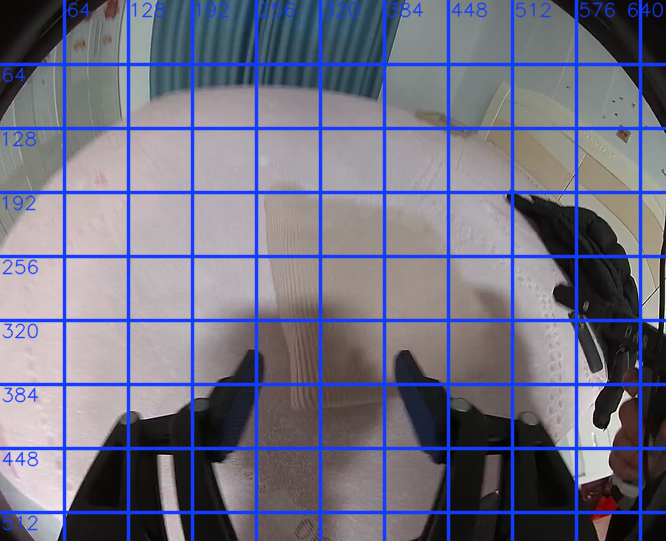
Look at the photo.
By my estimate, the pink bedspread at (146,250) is twenty-five centimetres from the camera.
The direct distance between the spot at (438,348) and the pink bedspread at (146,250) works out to thirty-five centimetres.
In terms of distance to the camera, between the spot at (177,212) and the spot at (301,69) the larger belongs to the spot at (301,69).
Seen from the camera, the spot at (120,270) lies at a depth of twenty-three centimetres.
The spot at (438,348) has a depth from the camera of twenty-four centimetres.
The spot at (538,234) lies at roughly fifty-five centimetres from the camera.
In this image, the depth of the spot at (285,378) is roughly twenty centimetres.
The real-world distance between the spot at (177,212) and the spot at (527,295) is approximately fifty-seven centimetres.
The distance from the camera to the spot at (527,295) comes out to thirty-five centimetres.
